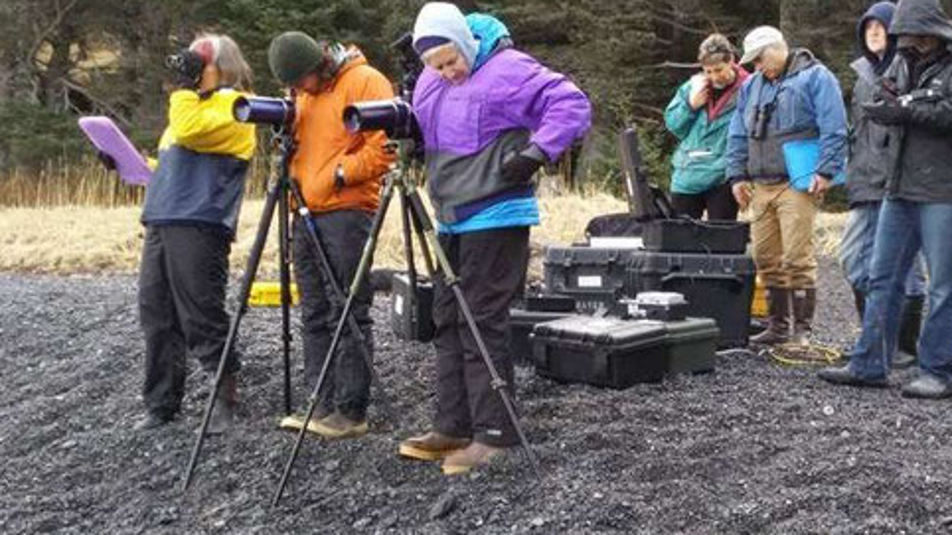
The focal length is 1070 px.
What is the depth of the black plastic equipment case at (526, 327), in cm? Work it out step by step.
Edges: (511, 312), (572, 313)
True span: about 30.5 cm
Apparent span = sqrt((572 - 511)^2 + (313 - 312)^2) = 61 px
Depth = focal length * true span / apparent span = 1070 * 30.5 / 61 = 535.0 cm
